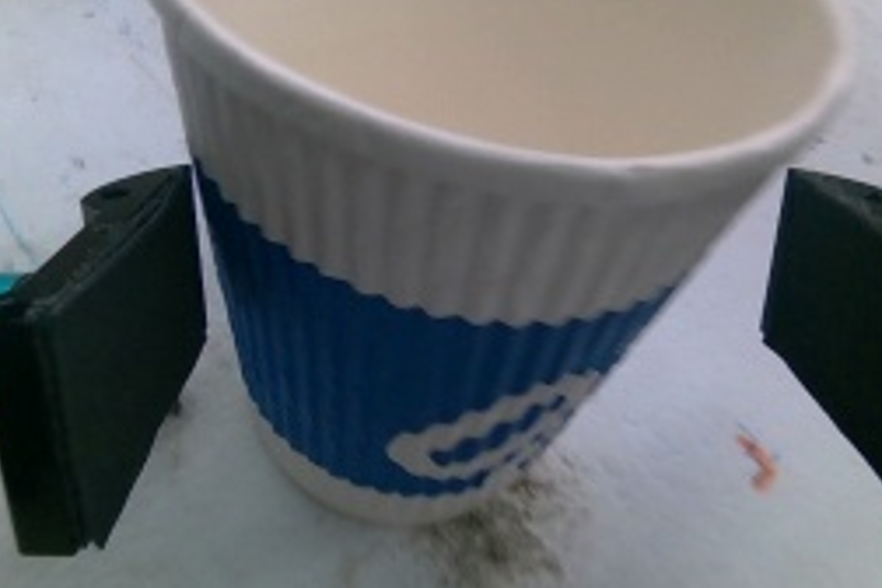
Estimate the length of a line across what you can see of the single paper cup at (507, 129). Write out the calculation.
Physical size ≈ 7.0 cm
Edges: (206, 206), (844, 44)
Size in the image = √((844 - 206)² + (206 - 44)²) = 658 px
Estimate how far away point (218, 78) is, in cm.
6.4
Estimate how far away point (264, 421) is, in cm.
12.7
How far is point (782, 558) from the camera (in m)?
0.133
